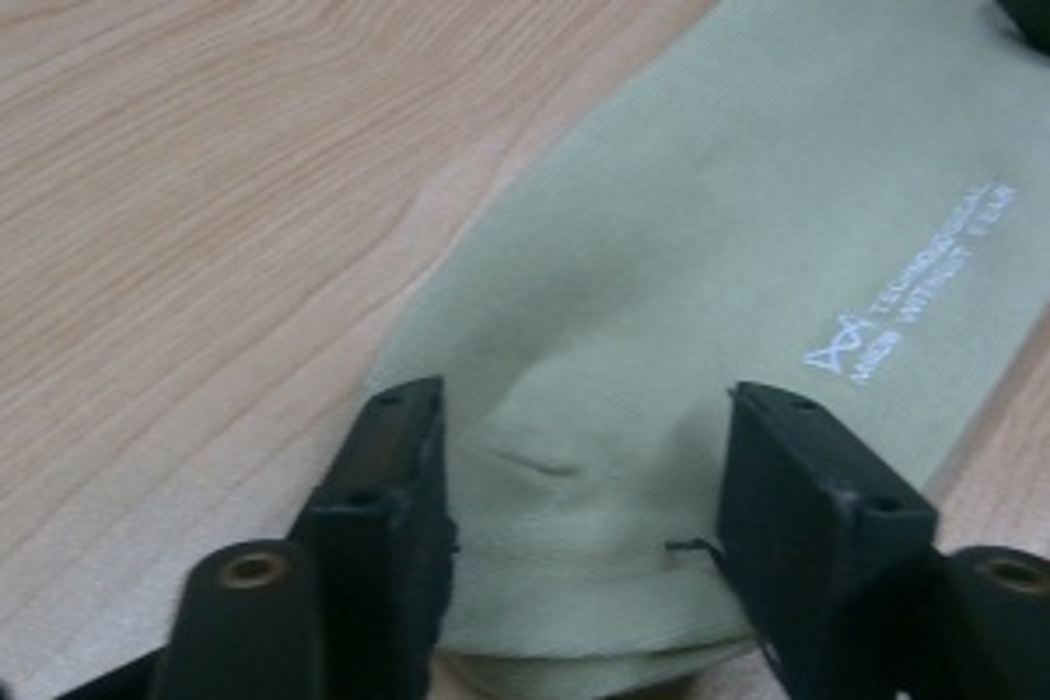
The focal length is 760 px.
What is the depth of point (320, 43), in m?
0.155
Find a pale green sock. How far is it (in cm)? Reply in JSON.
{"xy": [810, 222], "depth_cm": 11.5}
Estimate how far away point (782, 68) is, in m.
0.128
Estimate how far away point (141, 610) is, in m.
0.106
